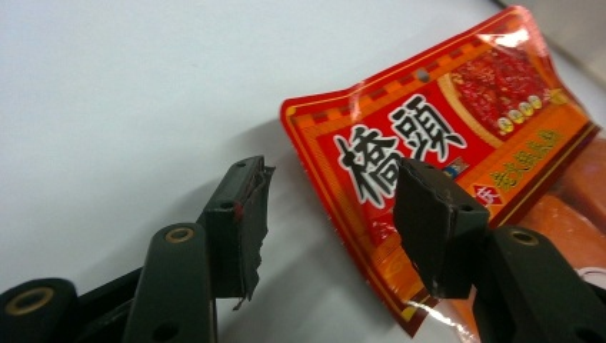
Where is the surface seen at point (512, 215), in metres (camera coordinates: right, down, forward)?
(0.084, 0.017, 0.123)

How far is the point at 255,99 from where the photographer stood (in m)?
0.14

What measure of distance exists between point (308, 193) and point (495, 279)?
2.87 inches

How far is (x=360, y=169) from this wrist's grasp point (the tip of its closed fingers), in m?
0.02

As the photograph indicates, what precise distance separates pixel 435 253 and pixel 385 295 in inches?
1.32

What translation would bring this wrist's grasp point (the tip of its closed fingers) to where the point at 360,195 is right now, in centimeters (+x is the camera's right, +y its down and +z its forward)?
(1.2, 0.1, 0.4)

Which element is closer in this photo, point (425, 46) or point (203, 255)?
point (203, 255)

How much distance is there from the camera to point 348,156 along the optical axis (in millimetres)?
122

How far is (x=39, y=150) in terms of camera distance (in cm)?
10.7

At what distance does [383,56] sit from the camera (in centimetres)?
17.9

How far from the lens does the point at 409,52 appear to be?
0.19 metres

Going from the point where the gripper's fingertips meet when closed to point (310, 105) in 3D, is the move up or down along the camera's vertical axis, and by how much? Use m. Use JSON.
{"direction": "up", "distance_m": 0.033}

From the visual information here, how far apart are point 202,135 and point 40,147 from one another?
5.5 centimetres

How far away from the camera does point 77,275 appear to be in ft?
0.30

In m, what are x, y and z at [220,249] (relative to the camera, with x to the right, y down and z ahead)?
(-0.019, 0.018, 0.071)

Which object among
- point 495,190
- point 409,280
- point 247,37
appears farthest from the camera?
point 247,37

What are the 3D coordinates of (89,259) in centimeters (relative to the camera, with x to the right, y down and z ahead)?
(-6.6, 2.7, 9.5)

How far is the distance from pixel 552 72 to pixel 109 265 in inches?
9.76

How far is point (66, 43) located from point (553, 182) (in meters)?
0.22

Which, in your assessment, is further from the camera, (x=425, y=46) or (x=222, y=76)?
(x=425, y=46)

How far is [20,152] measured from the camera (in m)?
0.11

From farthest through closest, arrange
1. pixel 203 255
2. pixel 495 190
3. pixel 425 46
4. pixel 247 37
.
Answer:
pixel 425 46 > pixel 247 37 > pixel 495 190 > pixel 203 255

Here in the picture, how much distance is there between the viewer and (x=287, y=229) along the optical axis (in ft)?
0.38

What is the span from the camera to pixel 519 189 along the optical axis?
132 mm

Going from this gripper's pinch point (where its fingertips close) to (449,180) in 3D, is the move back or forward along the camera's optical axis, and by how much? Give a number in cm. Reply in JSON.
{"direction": "back", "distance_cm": 2.9}

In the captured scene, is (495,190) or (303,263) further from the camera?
(495,190)

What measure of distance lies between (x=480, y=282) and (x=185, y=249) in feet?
0.21
